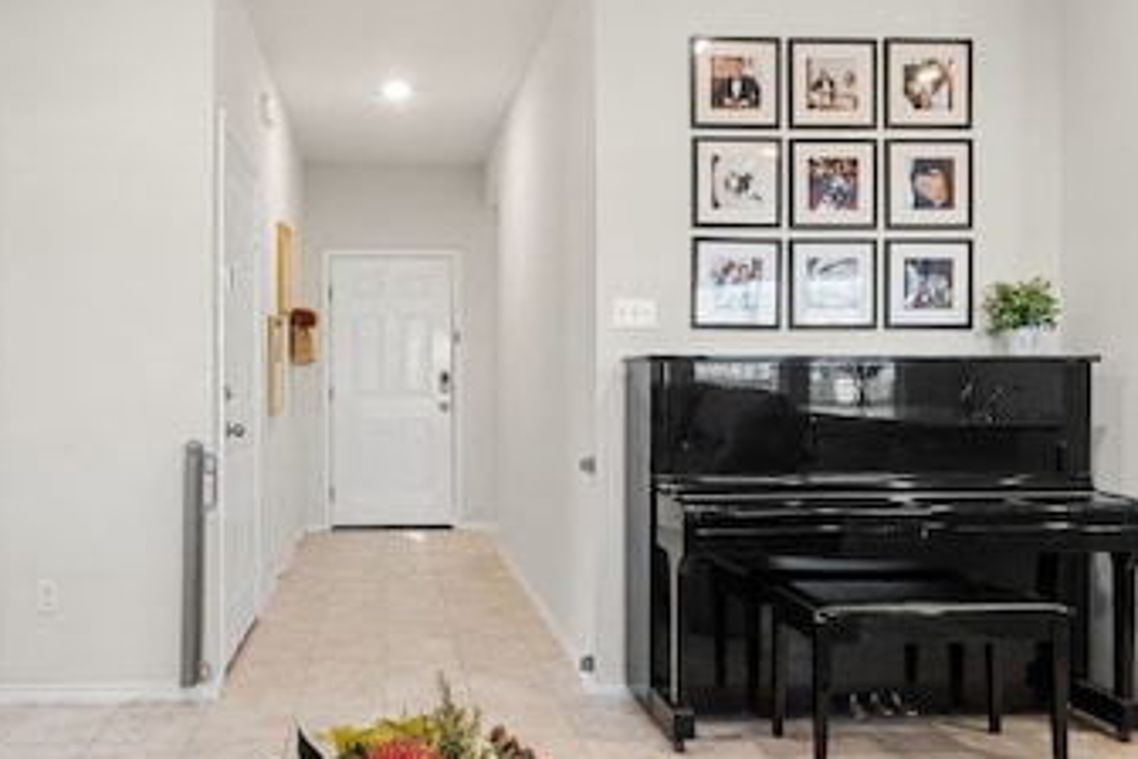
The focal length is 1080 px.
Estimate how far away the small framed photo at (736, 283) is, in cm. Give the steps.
Opposite edges: (736, 239), (736, 329)
Real size: about 30.7 cm
Size in the image = 329 - 239 = 90 px
Depth = focal length * real size / size in the image = 1080 * 30.7 / 90 = 368.4 cm
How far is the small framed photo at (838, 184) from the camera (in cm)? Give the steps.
Opposite edges: (833, 140), (833, 229)
Real size: about 30.5 cm
Size in the image = 229 - 140 = 89 px
Depth = focal length * real size / size in the image = 1080 * 30.5 / 89 = 370.1 cm
